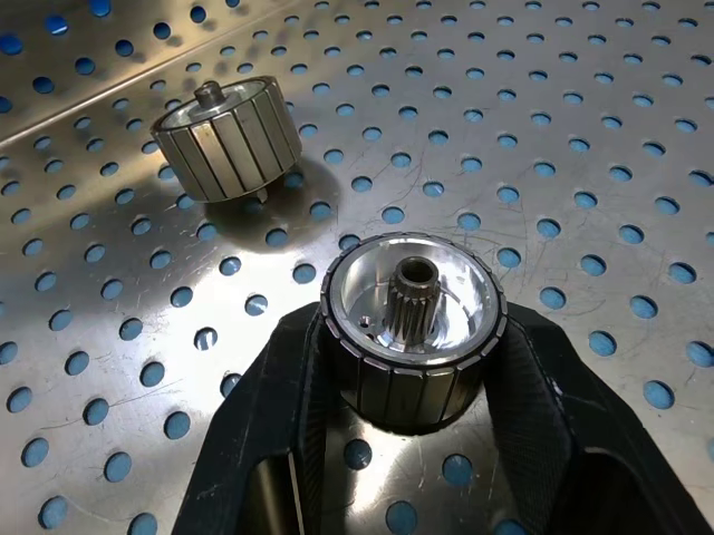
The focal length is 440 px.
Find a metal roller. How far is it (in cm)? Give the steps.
Location: (229, 142)
Opposite edges: (175, 173), (287, 110)
Span in the image = √((287 - 175)² + (173 - 110)²) = 129 px
True span ≈ 3.7 cm
Distance from the camera = focal length × true span / span in the image = 440 × 3.7 / 129 = 12.6 cm
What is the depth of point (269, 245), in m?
0.134
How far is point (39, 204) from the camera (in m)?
0.150
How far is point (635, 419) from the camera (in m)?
0.063
